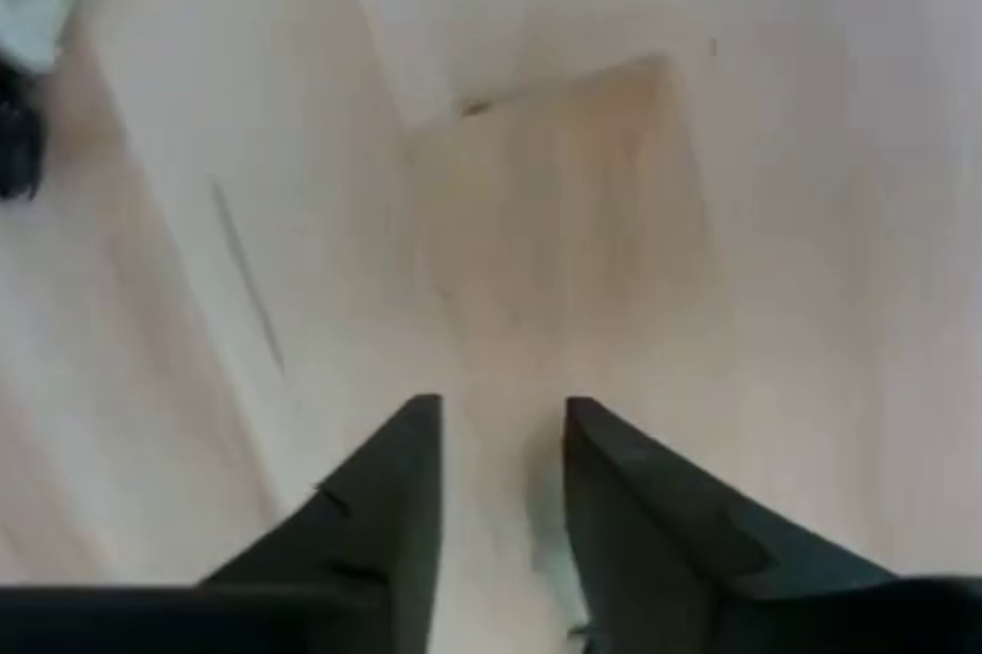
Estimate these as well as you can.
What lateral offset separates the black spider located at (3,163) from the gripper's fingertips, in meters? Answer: From here, 0.086 meters left.
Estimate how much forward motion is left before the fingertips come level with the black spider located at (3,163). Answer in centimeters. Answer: About 3.0 centimeters, forward only.
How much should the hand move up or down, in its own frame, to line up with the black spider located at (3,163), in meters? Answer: Move the gripper 0.036 meters up.
